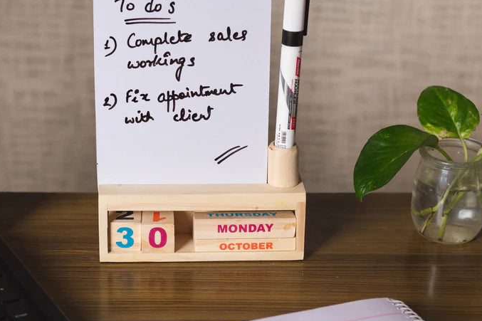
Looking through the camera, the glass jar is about 84.9 cm away.
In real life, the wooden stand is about 15.4 cm long.
